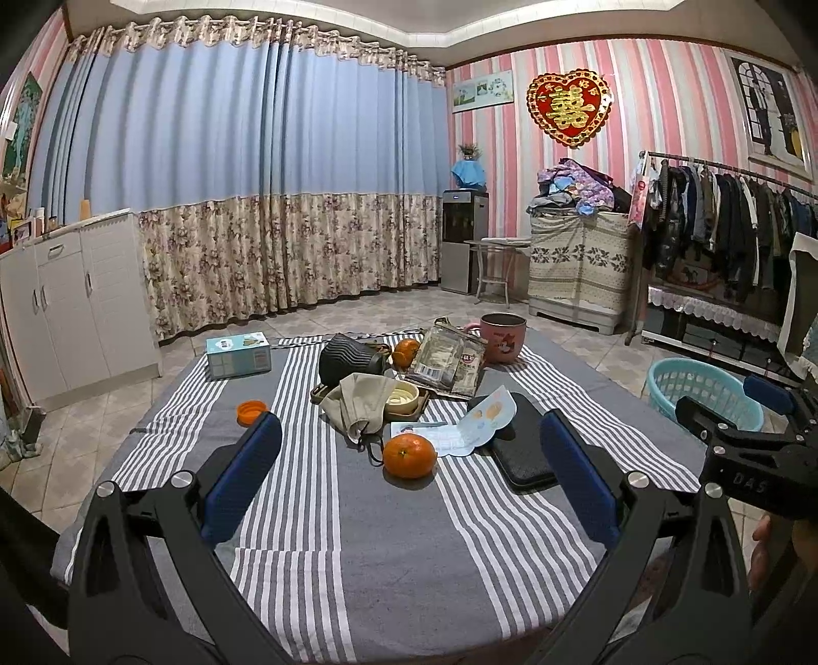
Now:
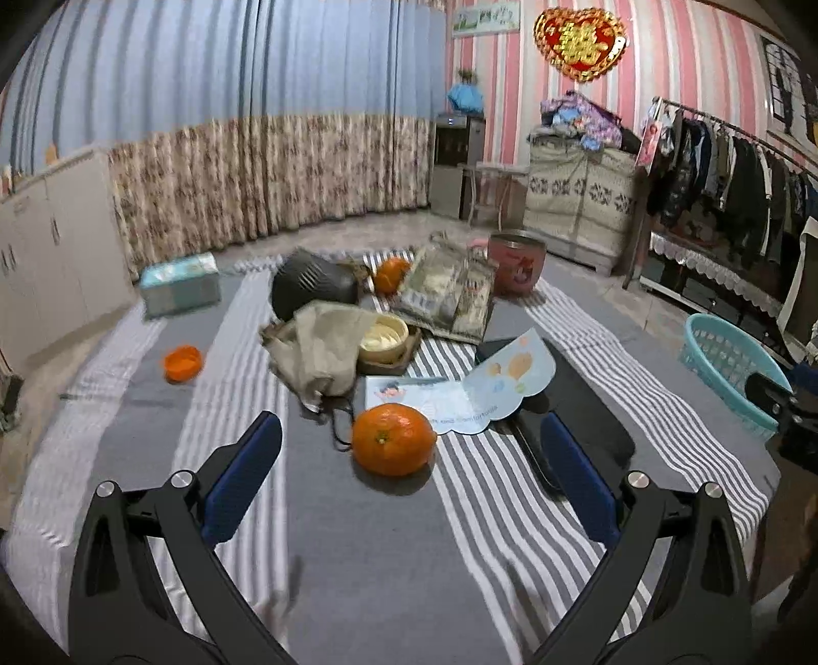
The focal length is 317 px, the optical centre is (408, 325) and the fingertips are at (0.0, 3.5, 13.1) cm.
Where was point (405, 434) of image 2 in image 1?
[417, 449]
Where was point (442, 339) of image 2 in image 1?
[444, 397]
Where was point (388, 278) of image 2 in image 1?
[404, 355]
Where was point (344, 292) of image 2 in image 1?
[373, 366]
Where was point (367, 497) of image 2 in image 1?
[392, 491]
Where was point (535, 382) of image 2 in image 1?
[503, 420]
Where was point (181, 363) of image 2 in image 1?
[250, 412]
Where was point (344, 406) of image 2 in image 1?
[376, 440]
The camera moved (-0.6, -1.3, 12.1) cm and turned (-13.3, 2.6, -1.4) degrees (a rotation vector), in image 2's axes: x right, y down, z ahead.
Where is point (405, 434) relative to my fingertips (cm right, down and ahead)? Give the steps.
Same point in image 1: (417, 449)
Lens distortion: too large to triangulate
Depth: about 16.8 cm
Right of the camera: about -0.2 cm
Down from the camera: about 6.0 cm
Offset = (right, down, depth) - fingertips = (-0.2, 6.0, 16.8) - (0.0, 3.5, 13.1) = (-0.2, 2.5, 3.7) cm
Between the fingers? no
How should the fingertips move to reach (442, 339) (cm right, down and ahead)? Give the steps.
Same point in image 1: (444, 397)
Lens distortion: too large to triangulate
Depth: about 30.9 cm
Right of the camera = (x - centre x) * depth / focal length = (442 - 408) * 30.9 / 317 = 3.3 cm
Down from the camera = (y - centre y) * depth / focal length = (339 - 325) * 30.9 / 317 = 1.4 cm
Offset = (right, down, depth) - fingertips = (3.3, 1.4, 30.9) - (0.0, 3.5, 13.1) = (3.3, -2.1, 17.8) cm
Between the fingers? no
